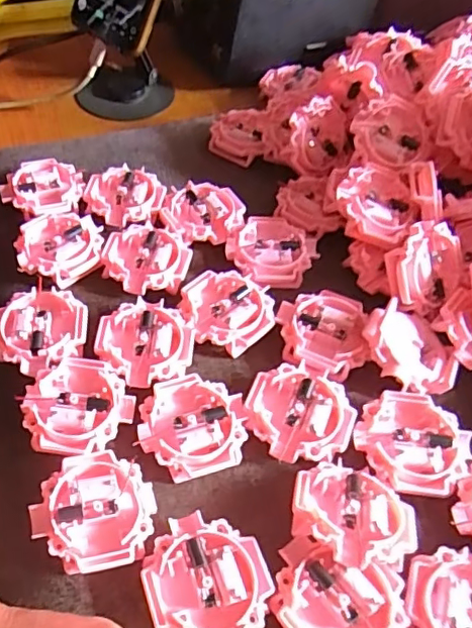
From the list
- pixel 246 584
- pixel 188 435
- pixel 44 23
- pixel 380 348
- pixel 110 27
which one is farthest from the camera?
pixel 44 23

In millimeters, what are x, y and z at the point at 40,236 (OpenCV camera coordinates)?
(-125, -47, 343)

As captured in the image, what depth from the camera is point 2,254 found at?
1.126 feet

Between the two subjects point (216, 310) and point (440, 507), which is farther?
point (216, 310)

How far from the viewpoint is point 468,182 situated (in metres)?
0.429

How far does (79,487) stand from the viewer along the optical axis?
0.247m

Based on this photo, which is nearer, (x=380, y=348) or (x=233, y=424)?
(x=233, y=424)

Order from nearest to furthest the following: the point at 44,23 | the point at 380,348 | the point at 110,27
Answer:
the point at 380,348 < the point at 110,27 < the point at 44,23

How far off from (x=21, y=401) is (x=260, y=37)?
35.6 cm

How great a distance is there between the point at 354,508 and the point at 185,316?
13.2cm

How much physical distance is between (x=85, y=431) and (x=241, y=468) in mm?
80

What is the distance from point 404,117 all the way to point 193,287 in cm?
18.9

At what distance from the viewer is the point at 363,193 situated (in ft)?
1.223

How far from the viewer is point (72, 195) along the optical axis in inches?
14.44

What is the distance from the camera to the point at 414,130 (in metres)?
0.404

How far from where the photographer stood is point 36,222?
1.134 feet

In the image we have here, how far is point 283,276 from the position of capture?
0.350 meters

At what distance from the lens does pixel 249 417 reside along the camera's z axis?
28.8 centimetres

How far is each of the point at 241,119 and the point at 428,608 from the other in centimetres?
34.6

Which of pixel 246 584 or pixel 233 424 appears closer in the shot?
pixel 246 584

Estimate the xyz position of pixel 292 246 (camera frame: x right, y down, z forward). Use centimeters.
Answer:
(3.1, -4.0, 36.4)

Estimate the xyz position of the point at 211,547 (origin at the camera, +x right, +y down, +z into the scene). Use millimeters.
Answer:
(-12, 103, 242)
